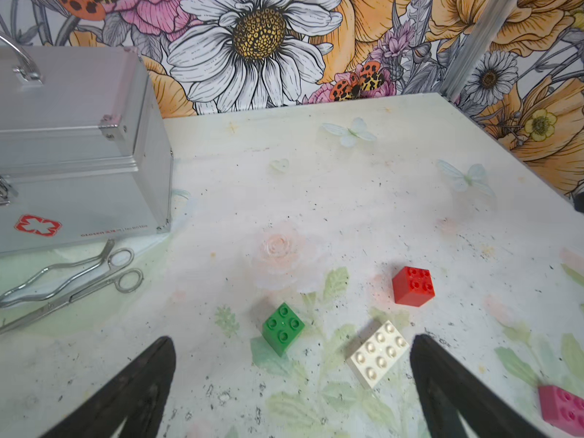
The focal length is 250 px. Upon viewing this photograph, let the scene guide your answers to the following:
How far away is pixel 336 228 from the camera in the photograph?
1.236 ft

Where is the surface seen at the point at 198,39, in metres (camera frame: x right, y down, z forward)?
(-0.165, -0.297, 0.429)

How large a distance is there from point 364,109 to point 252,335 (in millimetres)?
528

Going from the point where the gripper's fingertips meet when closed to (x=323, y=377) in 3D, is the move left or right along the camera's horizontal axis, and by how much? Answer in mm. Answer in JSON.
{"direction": "right", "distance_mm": 32}

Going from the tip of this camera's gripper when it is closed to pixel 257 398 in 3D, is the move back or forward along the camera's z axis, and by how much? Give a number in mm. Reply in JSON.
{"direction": "forward", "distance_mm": 153}

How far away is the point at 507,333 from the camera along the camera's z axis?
31.0 centimetres

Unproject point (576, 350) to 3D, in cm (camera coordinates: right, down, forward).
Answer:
(35.7, 15.3, 30.6)

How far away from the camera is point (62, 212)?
0.898 feet

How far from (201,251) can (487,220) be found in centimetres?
46.6

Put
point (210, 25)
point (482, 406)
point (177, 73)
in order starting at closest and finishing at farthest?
1. point (482, 406)
2. point (210, 25)
3. point (177, 73)

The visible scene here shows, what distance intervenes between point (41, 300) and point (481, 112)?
37.95 inches

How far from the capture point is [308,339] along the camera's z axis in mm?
285

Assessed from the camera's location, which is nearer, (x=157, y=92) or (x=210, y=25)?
(x=210, y=25)

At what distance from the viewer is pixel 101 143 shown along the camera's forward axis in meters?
0.227

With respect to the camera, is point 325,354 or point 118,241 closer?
point 325,354

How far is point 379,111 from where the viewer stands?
1.933ft

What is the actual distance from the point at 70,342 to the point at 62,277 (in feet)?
0.259

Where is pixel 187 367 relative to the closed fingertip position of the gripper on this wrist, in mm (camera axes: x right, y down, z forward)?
(-108, 95, 162)

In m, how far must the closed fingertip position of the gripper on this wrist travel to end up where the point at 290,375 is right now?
0.197

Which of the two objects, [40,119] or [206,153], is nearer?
[40,119]

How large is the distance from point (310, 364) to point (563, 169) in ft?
2.224

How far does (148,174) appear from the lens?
0.928 feet

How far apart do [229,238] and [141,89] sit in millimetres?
201

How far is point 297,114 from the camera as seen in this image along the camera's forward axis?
21.38 inches

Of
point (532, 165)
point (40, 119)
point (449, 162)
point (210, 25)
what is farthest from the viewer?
point (532, 165)

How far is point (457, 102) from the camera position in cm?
72.2

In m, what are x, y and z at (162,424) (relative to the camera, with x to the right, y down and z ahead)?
(-0.118, 0.176, 0.232)
